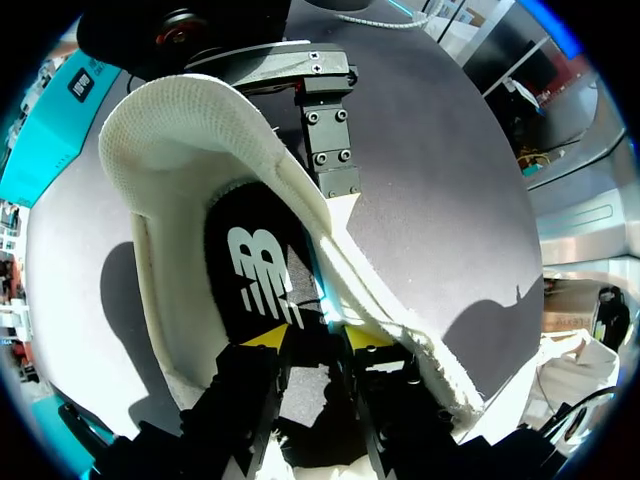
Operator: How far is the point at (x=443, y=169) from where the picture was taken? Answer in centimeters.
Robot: 16.8 centimeters
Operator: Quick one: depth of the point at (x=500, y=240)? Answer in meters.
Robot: 0.167 meters
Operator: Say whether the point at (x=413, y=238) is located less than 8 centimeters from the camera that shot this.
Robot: No
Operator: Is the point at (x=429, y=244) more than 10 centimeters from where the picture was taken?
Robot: Yes
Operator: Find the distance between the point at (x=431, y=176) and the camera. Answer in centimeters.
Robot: 16.5 centimeters
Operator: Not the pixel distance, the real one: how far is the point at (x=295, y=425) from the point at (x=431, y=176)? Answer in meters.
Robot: 0.244 meters
